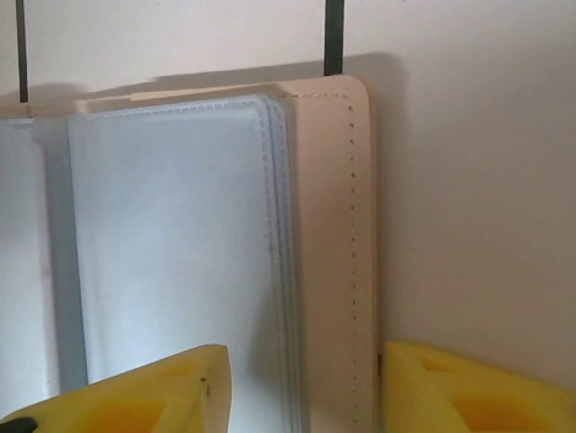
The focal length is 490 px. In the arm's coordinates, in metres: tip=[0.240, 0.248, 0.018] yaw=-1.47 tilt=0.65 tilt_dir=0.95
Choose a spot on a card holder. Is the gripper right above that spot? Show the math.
Card holder: at (120, 239)
Where the gripper would land: (317, 359)
Offset right in the picture ~ -0.049 m
Offset up in the picture ~ 0.022 m
Picture right, in the arm's axes = (cos(yaw), sin(yaw)) = (cos(-1.47), sin(-1.47)) = (0.101, -0.995)
Picture up, in the arm's axes = (-sin(yaw), cos(yaw)) = (0.995, 0.101)
Move = offset right * picture right + offset up * picture up = -0.049 * (0.101, -0.995) + 0.022 * (0.995, 0.101) = (0.017, 0.051) m
Target = tip + move = (0.240, 0.248) + (0.017, 0.051) = (0.257, 0.299) m
Length of the move = sqrt(0.017**2 + 0.051**2) = 0.054 m
Lined up (within 0.02 m)? 0.054 >= 0.02, so no
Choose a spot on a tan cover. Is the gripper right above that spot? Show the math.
Tan cover: at (330, 109)
Where the gripper would land: (317, 359)
Offset right in the picture ~ 0.004 m
Offset up in the picture ~ 0.050 m
Picture right, in the arm's axes = (cos(yaw), sin(yaw)) = (cos(-1.47), sin(-1.47)) = (0.101, -0.995)
Picture up, in the arm's axes = (-sin(yaw), cos(yaw)) = (0.995, 0.101)
Move = offset right * picture right + offset up * picture up = 0.004 * (0.101, -0.995) + 0.050 * (0.995, 0.101) = (0.050, 0.001) m
Target = tip + move = (0.240, 0.248) + (0.050, 0.001) = (0.290, 0.249) m
Length of the move = sqrt(0.050**2 + 0.001**2) = 0.050 m
Lined up (within 0.02 m)? 0.050 >= 0.02, so no
